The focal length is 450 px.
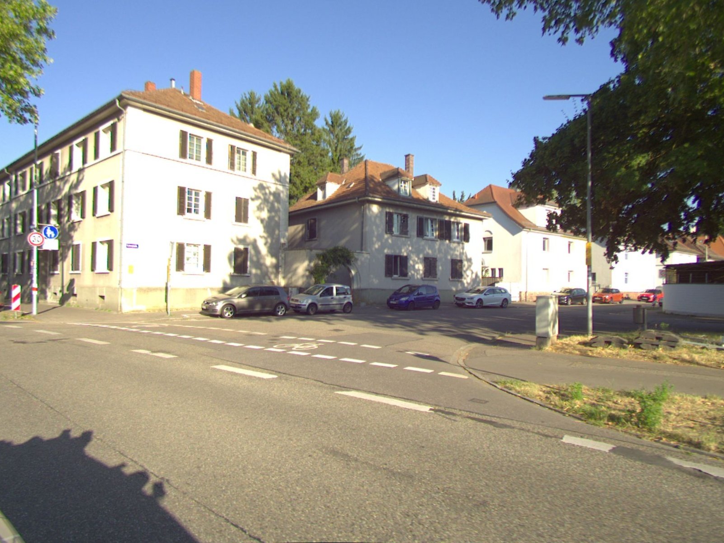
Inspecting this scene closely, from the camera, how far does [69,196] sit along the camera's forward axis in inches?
969

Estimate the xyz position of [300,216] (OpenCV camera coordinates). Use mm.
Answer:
(-4921, -4246, 35951)

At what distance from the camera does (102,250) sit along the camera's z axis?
22431mm

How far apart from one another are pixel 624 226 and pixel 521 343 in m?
8.88

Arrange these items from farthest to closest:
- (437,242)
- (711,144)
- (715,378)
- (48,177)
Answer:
(437,242) > (48,177) > (711,144) > (715,378)

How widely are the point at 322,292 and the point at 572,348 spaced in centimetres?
1396

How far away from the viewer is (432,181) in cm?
3599

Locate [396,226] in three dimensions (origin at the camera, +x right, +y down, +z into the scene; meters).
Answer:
(2.38, -3.12, 32.05)

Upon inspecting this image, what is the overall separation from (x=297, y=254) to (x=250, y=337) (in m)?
15.6

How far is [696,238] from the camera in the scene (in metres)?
19.4

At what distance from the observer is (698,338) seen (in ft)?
35.8

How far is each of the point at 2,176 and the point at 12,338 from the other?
32388mm

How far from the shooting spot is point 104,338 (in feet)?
36.3

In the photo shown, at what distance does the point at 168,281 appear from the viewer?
19.4 metres

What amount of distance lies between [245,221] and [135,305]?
7.79m

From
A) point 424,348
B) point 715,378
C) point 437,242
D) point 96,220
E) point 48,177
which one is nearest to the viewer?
point 715,378

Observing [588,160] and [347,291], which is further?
[347,291]

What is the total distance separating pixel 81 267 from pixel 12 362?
59.6 feet

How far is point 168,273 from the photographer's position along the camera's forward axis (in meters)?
22.0

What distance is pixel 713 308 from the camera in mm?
25048

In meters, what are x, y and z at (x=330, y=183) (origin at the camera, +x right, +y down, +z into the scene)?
(-2.54, -6.79, 35.52)

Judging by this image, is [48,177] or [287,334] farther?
[48,177]

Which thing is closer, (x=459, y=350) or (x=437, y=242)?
(x=459, y=350)
